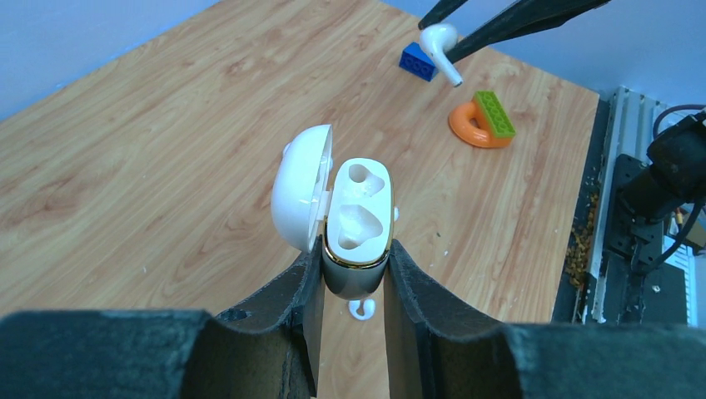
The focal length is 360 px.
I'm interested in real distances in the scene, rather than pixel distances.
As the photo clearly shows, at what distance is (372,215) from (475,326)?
5.8 cm

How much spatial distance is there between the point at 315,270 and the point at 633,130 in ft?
2.409

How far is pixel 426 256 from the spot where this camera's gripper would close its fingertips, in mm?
296

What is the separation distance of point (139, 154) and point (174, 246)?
5.79 inches

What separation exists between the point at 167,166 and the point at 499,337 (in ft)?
1.606

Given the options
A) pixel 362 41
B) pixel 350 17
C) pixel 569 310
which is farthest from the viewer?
pixel 350 17

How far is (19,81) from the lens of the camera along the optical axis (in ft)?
1.492

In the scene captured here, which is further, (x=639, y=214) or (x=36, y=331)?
(x=639, y=214)

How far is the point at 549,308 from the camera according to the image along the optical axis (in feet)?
1.358

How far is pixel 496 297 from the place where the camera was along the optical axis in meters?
0.413

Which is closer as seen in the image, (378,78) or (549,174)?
(549,174)

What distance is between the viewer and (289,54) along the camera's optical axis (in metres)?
0.610

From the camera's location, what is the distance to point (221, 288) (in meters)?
0.375

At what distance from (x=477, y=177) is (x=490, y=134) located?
2.92 inches

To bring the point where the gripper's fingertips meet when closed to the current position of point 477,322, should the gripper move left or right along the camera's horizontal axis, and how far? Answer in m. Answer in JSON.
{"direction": "right", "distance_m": 0.024}

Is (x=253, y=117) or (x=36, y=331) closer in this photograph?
(x=36, y=331)

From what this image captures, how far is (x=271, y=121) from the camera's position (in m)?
0.518

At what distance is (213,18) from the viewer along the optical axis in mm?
639

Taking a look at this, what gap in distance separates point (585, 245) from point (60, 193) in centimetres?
66.4

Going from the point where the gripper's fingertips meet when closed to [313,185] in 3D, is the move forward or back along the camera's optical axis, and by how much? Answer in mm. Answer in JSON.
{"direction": "back", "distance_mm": 45}

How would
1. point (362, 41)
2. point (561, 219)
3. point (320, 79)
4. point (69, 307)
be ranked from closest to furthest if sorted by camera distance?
point (69, 307) → point (561, 219) → point (320, 79) → point (362, 41)

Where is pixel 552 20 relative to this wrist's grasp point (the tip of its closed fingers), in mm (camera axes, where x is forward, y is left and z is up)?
(13, -89, 101)

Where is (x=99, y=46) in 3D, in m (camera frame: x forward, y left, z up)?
(0.521, 0.381, 0.229)

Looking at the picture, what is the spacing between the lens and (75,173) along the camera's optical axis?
1.401 ft

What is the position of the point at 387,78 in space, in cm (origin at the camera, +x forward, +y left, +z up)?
(61.3, -4.8, 21.2)

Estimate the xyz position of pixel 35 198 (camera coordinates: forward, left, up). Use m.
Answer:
(0.402, 0.366, 0.005)

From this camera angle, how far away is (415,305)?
8.2 cm
